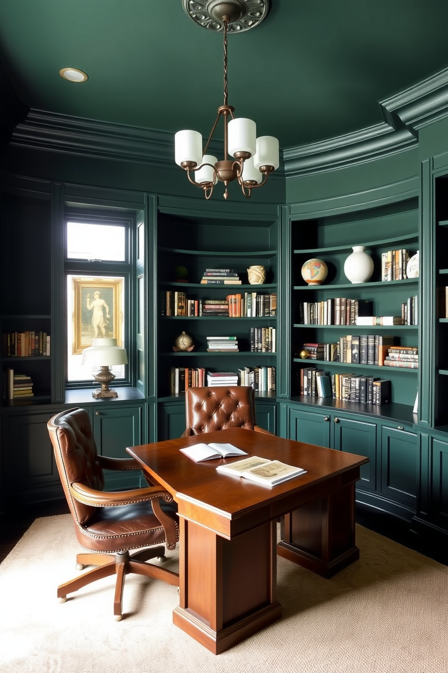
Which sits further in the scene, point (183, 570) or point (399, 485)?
point (399, 485)

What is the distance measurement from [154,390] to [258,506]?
2.18m

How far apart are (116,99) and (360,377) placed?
9.63 ft

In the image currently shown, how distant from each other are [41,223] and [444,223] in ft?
10.5

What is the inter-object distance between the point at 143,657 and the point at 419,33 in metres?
3.38

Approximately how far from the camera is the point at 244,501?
193cm

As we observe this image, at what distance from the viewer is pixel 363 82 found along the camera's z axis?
2.95 meters

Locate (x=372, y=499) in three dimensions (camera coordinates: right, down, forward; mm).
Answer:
(1170, 1280, 3553)

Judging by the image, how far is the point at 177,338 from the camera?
4.28 m

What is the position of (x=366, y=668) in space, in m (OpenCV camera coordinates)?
(0.60, 1.39, 1.90)

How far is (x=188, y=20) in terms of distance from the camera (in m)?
2.36

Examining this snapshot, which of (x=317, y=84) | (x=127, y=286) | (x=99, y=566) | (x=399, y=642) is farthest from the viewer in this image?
(x=127, y=286)

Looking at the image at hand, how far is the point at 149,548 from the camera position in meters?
2.72

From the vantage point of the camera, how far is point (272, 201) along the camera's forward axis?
425 centimetres

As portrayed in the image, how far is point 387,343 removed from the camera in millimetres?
3799

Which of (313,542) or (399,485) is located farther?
(399,485)

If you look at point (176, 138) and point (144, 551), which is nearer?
point (176, 138)

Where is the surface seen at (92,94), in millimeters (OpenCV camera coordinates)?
(-911, -1673, 3117)

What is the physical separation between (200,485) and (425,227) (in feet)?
7.60

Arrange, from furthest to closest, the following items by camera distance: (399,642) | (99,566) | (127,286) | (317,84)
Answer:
1. (127,286)
2. (317,84)
3. (99,566)
4. (399,642)

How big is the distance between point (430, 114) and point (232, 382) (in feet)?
8.73

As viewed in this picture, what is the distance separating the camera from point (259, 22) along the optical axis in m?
2.35

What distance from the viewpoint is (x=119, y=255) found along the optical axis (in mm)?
4332
